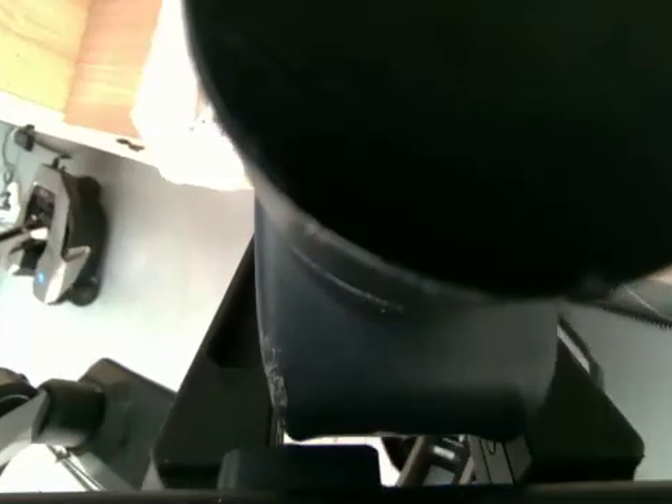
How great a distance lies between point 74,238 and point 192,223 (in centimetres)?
53.1

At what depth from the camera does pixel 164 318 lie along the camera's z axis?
175.0 cm

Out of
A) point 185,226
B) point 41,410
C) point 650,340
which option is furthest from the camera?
point 185,226

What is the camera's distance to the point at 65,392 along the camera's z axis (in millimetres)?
528

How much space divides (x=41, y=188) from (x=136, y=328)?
2.497ft

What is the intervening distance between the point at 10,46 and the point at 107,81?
0.186 metres

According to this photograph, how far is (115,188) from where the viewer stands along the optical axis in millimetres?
2059

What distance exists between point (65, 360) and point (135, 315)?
0.523m

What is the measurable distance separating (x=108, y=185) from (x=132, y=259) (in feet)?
1.439

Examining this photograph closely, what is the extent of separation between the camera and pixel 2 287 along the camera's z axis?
96.62 inches

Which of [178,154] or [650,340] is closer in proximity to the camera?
[178,154]

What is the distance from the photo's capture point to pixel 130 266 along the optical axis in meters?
1.909

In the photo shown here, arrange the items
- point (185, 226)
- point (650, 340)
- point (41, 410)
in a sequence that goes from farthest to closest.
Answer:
point (185, 226), point (650, 340), point (41, 410)

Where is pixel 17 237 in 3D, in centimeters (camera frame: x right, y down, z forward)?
(-131.0, -6.1, 182.2)

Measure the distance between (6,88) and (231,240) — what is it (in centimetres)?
85.8

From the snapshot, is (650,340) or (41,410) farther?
(650,340)

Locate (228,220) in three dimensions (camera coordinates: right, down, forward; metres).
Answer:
(-0.391, -0.115, 1.654)

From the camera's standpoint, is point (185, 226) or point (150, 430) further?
point (185, 226)

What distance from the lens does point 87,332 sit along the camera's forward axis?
1.990 meters

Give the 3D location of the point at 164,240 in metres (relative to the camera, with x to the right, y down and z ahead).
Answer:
(-0.694, -0.049, 1.826)

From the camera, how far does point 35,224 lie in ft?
6.152

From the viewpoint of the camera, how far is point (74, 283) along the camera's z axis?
189.4 centimetres

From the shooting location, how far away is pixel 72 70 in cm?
95.0
